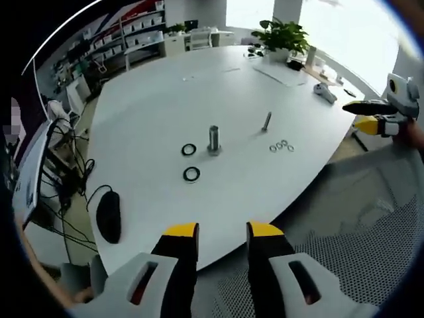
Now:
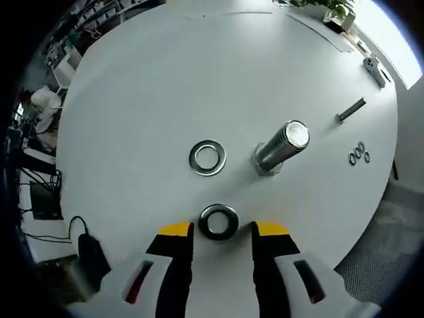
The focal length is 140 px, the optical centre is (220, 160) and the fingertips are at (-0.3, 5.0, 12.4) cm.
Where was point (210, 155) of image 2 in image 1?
[190, 149]
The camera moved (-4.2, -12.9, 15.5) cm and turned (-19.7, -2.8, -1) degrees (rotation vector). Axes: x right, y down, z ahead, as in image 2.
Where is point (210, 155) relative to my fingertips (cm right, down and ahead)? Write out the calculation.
Same point in image 1: (190, 149)
Lens distortion: small
Without the rotation = (190, 149) rotated by (19.7, 2.8, 1) degrees = (195, 97)
Disparity in y = 97 - 155 = -58 px
Pixels from centre = 97 - 160 = -63 px
Depth = (focal length * move down - pixels from centre * move ahead) / disparity = (140 * (-12.9) - (-63) * 15.5) / (-58) = (-1806 - (-976.5)) / (-58) = -829.5 / (-58) = 14.3 cm
Right of the camera = (x - centre x) * depth / focal length = (210 - 220) * 14.3 / 140 = -1.0 cm
Down from the camera = (y - centre y) * depth / focal length = (155 - 160) * 14.3 / 140 = -0.5 cm
From the fingertips = (right, down, depth) - fingertips = (-1.0, -0.5, 14.3) - (-0.3, 5.0, 12.4) = (-0.7, -5.5, 1.9) cm
Would the fingertips close on that exact spot? no
